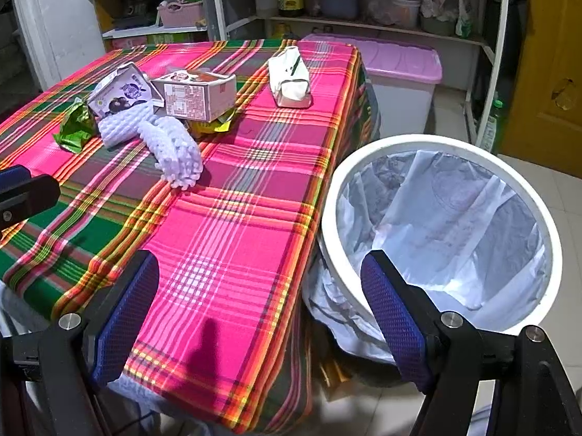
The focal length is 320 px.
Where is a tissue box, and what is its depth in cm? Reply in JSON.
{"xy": [203, 96], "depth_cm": 27.9}
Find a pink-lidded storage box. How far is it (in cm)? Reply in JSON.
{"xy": [405, 73], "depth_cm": 88.2}
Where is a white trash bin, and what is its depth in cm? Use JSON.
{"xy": [460, 223], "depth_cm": 33.0}
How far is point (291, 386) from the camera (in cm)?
18.6
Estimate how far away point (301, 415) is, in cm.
22.1
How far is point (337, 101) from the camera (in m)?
0.36
